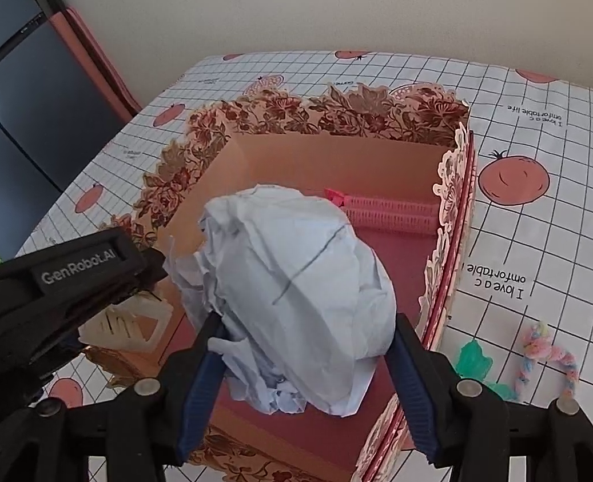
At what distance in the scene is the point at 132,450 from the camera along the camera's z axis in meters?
0.056

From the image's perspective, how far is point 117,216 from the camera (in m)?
0.470

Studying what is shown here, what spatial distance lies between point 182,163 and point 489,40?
460 mm

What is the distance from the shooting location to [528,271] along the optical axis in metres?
0.228

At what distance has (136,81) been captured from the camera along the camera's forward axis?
49.66 inches

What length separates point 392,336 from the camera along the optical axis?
4.16 inches

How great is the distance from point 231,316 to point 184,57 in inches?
41.41

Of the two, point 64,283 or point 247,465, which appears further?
point 247,465

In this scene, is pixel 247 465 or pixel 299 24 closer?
pixel 247 465

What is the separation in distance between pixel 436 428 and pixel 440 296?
10.2 cm

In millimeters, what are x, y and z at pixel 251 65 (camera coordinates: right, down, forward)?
(-87, -333, 608)

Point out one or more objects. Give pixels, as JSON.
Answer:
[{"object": "pastel twisted cord", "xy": [548, 357]}]

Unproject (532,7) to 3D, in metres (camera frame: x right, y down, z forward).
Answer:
(0.316, -0.309, 0.314)

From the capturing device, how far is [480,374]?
17.5cm

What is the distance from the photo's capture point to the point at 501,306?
0.733ft

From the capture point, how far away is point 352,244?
10.9 centimetres

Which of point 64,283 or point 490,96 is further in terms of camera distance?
point 490,96

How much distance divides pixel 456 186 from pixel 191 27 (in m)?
0.898
